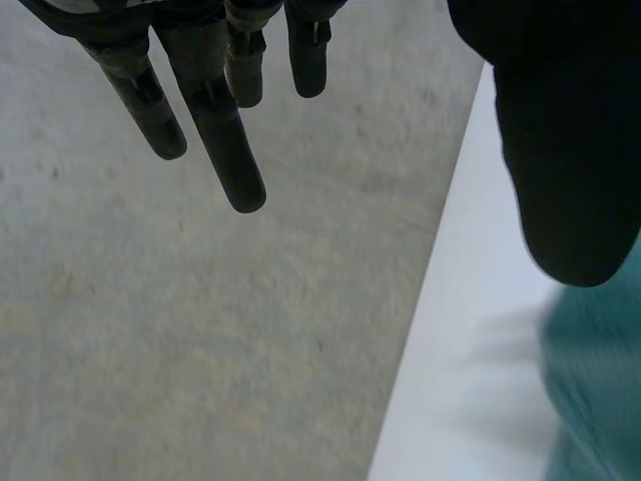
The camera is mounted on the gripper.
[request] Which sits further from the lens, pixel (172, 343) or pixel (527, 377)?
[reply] pixel (172, 343)
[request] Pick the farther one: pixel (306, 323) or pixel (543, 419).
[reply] pixel (306, 323)
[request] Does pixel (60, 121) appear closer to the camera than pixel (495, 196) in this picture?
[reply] no
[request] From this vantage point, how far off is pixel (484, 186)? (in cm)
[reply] 46.2 cm
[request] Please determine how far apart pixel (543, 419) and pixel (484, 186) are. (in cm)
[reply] 28.8 cm
